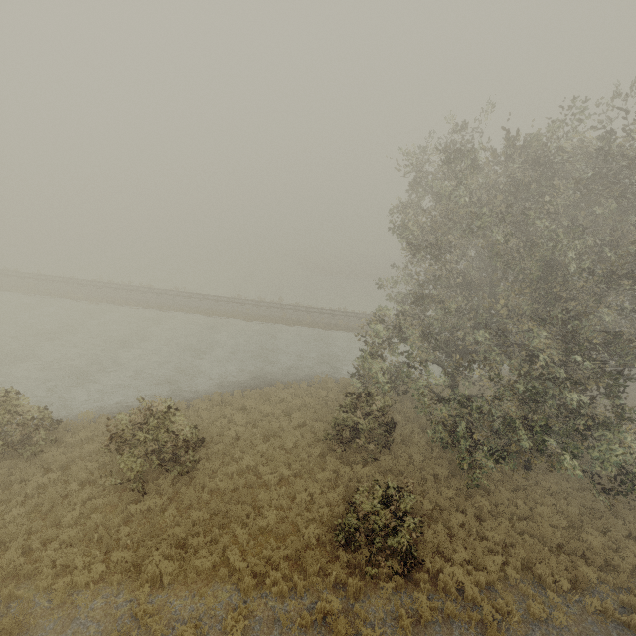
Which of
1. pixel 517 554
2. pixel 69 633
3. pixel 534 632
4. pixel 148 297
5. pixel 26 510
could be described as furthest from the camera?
pixel 148 297

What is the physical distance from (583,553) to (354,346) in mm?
19901

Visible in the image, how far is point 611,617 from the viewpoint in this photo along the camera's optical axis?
388 inches

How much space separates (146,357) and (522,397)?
865 inches

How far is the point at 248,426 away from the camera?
15617mm

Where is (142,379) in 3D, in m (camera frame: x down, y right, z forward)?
(3.70, -10.62, 19.25)

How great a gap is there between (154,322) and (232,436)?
58.3ft

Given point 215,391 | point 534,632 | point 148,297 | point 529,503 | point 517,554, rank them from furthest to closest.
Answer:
point 148,297 → point 215,391 → point 529,503 → point 517,554 → point 534,632

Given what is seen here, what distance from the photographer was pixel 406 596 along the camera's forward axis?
957 centimetres

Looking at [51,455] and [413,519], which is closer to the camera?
[413,519]

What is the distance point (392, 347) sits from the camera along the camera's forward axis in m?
16.6

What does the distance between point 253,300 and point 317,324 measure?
26.3ft

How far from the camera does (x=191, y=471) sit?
13008mm

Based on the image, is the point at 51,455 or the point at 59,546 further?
the point at 51,455

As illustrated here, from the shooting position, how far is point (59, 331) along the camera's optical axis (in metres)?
23.9

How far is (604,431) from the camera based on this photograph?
11195 mm

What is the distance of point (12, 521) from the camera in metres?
9.88

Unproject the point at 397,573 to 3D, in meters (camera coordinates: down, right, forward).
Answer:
(8.00, 2.50, 9.95)

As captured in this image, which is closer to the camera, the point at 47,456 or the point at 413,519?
the point at 413,519

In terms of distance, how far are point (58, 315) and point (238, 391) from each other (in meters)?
19.6

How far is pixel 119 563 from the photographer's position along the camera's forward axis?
919 cm

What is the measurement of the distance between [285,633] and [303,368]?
52.5 ft
